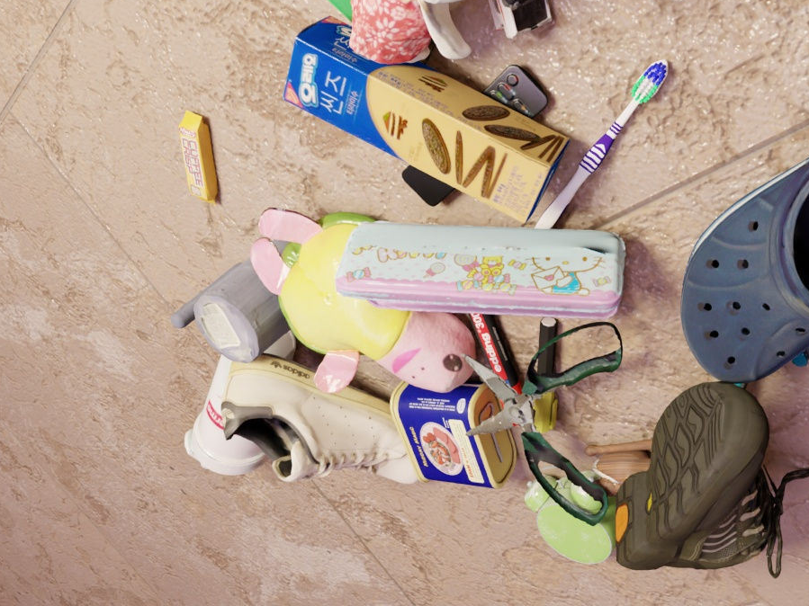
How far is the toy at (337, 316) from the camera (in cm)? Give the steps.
Opposite edges: (262, 213), (453, 390)
Actual size across the line of sight: about 23.8 cm
Apparent size = sqrt((453 - 262)^2 + (390 - 213)^2) = 260 px
Focal length: about 830 px
Distance from the camera = focal length * actual size / apparent size = 830 * 23.8 / 260 = 76.0 cm
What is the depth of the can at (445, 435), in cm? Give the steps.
Opposite edges: (399, 433), (513, 433)
Actual size across the line of sight: about 11.2 cm
Apparent size = 513 - 399 = 114 px
Distance from the camera = focal length * actual size / apparent size = 830 * 11.2 / 114 = 81.5 cm
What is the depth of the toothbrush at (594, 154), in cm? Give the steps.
Opposite edges: (666, 60), (539, 229)
Actual size across the line of sight: about 15.6 cm
Apparent size = sqrt((666 - 539)^2 + (229 - 60)^2) = 211 px
Distance from the camera = focal length * actual size / apparent size = 830 * 15.6 / 211 = 61.4 cm
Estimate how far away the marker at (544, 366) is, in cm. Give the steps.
Opposite edges: (546, 317), (545, 432)
Actual size across the line of sight: about 10.4 cm
Apparent size = sqrt((546 - 545)^2 + (432 - 317)^2) = 115 px
Distance from the camera = focal length * actual size / apparent size = 830 * 10.4 / 115 = 75.1 cm
